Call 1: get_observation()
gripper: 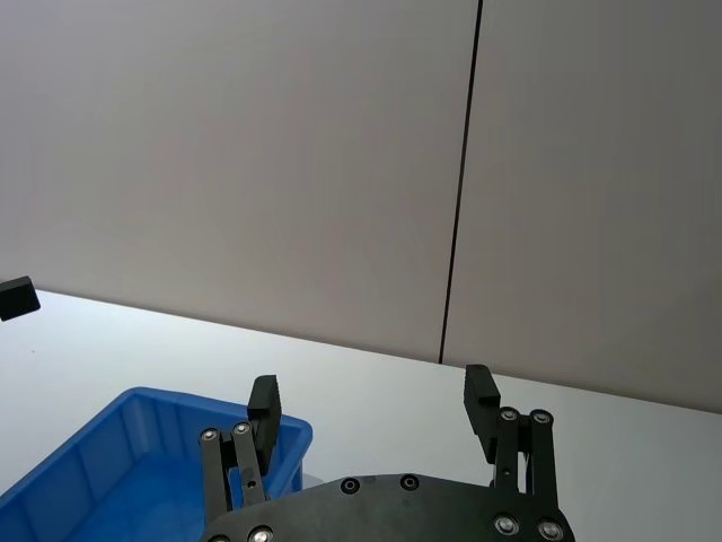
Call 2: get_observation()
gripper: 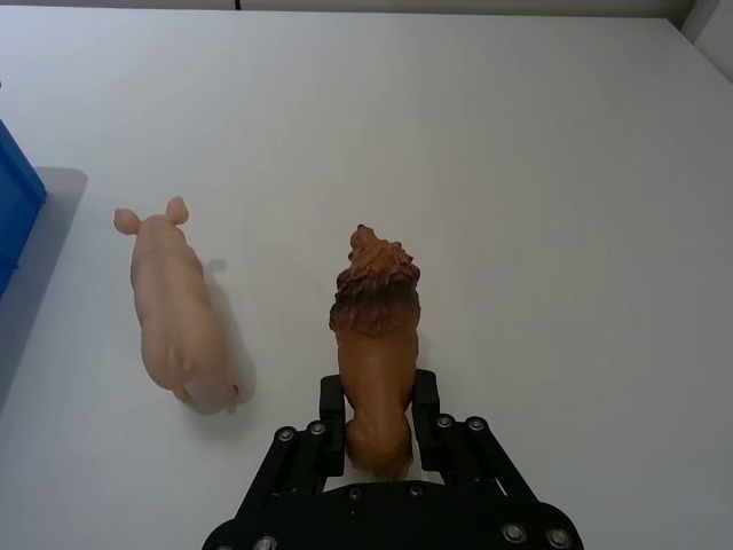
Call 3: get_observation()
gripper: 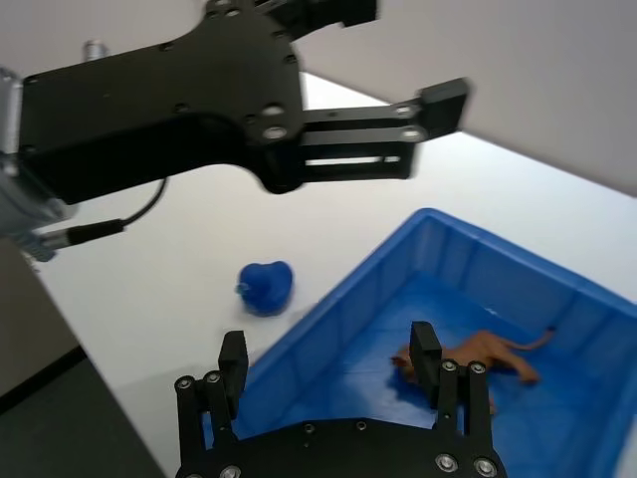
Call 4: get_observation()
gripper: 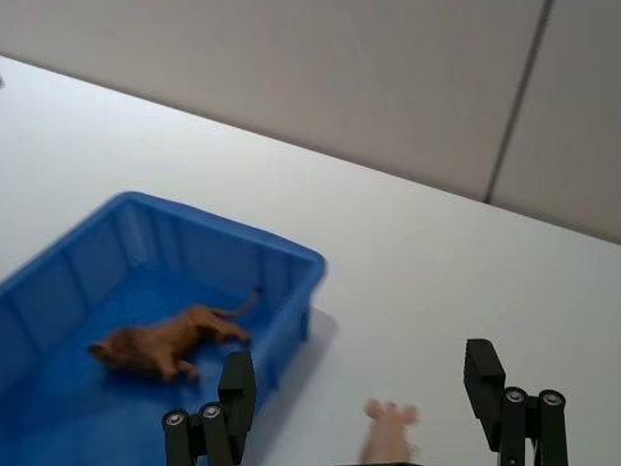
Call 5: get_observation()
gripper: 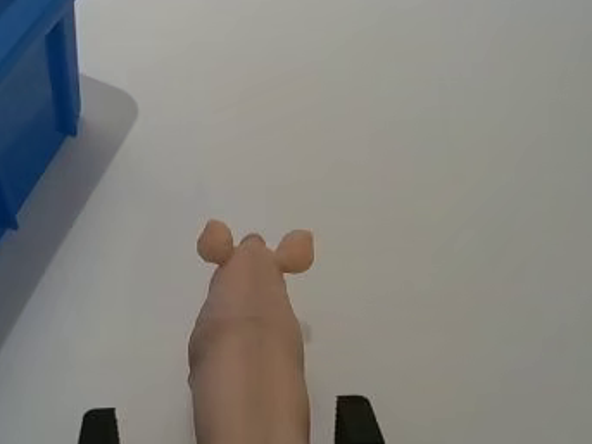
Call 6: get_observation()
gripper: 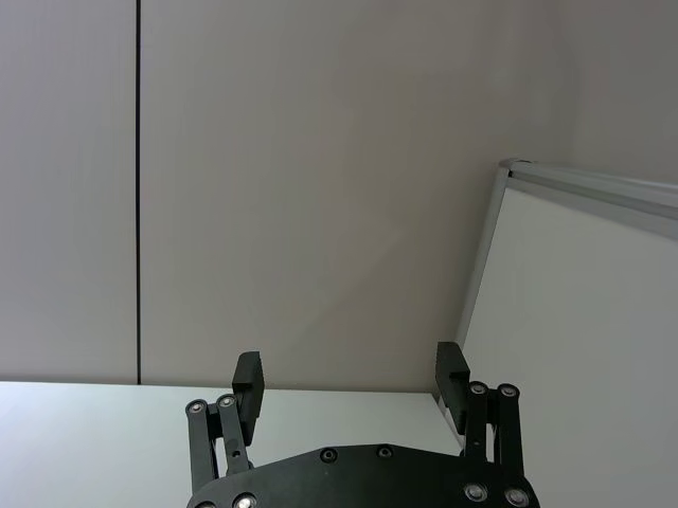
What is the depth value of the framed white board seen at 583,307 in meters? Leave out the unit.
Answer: 0.363
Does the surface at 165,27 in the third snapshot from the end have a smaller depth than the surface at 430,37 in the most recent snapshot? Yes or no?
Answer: no
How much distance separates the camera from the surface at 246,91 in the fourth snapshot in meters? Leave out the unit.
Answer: 0.613
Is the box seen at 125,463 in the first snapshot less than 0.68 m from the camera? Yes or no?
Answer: yes
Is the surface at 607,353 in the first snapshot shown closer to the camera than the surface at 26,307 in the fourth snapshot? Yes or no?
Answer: no
